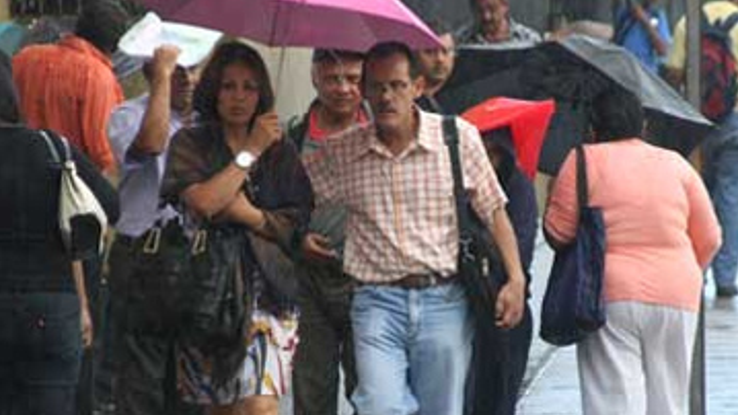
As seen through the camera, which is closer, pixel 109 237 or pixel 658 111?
pixel 658 111

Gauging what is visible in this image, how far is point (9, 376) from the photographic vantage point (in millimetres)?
17478

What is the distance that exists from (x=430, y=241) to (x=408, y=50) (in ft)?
2.00

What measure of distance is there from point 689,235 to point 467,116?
2.83 ft

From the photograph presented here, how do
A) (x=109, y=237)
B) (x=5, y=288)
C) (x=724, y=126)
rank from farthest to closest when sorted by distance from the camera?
(x=724, y=126) > (x=109, y=237) > (x=5, y=288)

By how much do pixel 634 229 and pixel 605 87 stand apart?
606 millimetres

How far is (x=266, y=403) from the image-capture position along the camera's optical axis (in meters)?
18.5

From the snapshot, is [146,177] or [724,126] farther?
[724,126]

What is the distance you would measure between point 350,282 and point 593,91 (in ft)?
4.61

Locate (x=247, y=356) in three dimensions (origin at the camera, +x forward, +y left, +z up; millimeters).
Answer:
(18392, 376, -462)

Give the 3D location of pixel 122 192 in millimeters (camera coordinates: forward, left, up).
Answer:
(19762, 821, 51)

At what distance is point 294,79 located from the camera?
36.1 metres

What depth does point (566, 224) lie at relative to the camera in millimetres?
19557

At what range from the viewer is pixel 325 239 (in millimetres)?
19050

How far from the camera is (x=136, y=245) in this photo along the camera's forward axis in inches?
749

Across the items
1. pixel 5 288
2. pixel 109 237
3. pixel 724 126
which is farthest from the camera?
pixel 724 126

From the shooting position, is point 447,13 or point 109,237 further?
point 447,13

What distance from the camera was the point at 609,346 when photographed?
64.8ft

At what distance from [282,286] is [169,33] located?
4.93 ft

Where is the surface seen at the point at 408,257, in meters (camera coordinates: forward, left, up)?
(18.59, -0.12, -0.16)

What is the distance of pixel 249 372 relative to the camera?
18.4 metres

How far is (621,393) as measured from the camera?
778 inches

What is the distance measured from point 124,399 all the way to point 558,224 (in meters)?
1.58
